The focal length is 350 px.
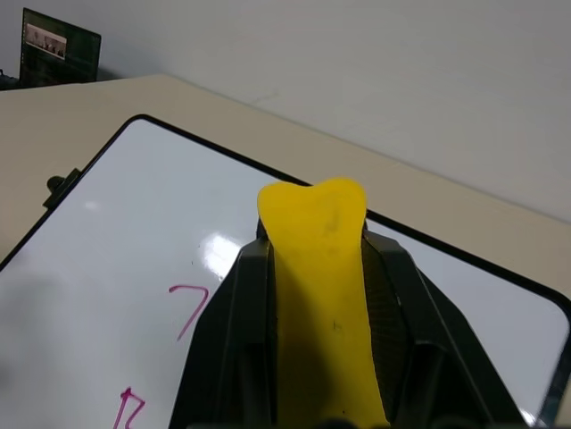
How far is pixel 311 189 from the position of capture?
4.08 inches

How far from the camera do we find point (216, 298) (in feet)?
0.235

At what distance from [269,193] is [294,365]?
0.155ft

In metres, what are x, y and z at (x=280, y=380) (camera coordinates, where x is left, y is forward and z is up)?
(0.000, 0.082, -0.039)

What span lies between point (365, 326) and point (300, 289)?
1.9cm

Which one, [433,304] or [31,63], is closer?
[433,304]

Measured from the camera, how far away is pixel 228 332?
63 millimetres

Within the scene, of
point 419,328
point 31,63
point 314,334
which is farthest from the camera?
point 31,63

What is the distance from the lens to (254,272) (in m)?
0.078

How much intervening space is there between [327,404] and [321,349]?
0.012 metres

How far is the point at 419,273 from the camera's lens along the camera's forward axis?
0.249 ft

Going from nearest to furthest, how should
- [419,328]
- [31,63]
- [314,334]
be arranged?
[419,328] < [314,334] < [31,63]

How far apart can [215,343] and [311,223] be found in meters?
0.047

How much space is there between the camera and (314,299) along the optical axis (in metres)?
0.090

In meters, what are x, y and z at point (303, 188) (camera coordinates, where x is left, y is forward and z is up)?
(-0.007, 0.104, 0.008)

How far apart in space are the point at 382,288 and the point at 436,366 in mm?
19

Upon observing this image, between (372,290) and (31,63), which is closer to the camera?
(372,290)

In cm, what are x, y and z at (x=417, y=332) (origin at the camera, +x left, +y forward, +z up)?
(-2.4, 6.2, -2.1)

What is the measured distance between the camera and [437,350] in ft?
0.200

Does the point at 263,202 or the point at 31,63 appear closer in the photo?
the point at 263,202

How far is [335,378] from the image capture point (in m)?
0.083

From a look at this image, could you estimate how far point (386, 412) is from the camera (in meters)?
0.072

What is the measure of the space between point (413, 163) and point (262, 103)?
281 mm
